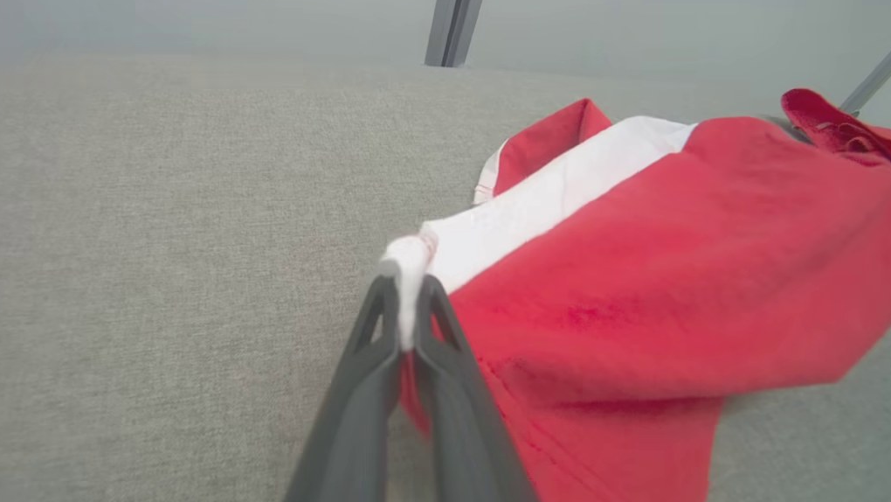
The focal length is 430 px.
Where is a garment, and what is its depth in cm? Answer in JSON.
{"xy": [684, 263], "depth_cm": 15.3}
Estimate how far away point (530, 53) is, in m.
0.677
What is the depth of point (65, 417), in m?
0.129
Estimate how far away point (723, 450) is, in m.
0.162
